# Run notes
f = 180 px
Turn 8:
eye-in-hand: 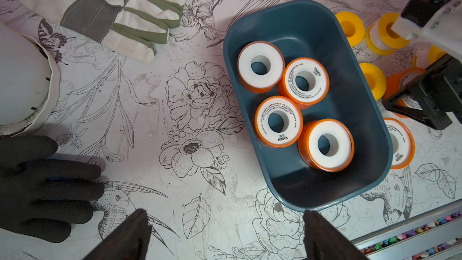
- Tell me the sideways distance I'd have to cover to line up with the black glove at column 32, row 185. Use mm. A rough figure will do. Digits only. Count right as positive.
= -257
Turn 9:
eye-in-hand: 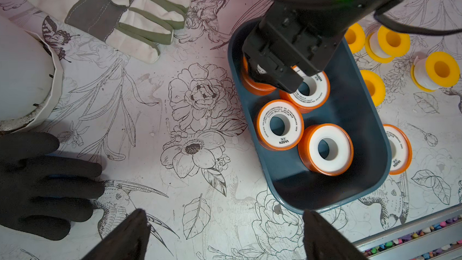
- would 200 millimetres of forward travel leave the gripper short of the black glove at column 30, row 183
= Nope.
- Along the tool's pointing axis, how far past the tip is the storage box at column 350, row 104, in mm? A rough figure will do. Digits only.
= 184
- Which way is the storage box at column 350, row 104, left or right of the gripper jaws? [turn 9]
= right
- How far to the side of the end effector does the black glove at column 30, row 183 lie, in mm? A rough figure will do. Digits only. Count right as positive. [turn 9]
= -258
